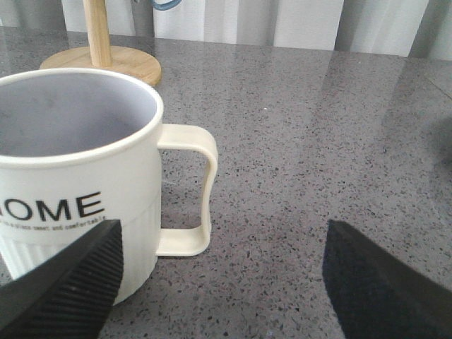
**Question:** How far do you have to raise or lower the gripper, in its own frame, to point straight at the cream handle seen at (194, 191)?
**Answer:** 3.8 centimetres down.

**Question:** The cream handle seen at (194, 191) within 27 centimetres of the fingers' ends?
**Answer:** Yes.

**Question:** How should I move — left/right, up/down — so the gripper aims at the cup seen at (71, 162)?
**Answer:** 5.4 centimetres to the left and 2.9 centimetres up.

